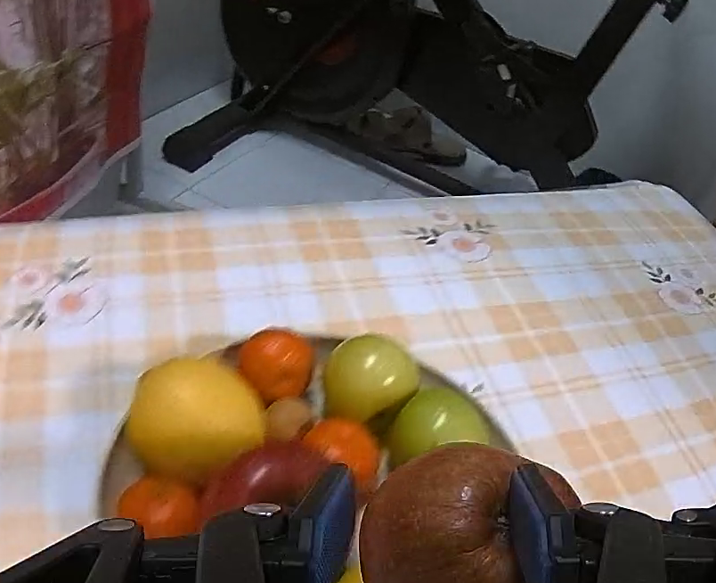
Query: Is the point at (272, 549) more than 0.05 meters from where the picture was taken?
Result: yes
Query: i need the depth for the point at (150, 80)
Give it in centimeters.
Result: 140.6 centimeters
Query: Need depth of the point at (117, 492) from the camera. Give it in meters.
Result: 0.263 meters
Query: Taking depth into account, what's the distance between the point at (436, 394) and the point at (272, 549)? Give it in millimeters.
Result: 212 millimeters
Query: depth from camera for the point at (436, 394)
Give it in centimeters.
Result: 30.5 centimeters
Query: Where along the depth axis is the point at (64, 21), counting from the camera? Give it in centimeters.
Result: 75.4 centimeters
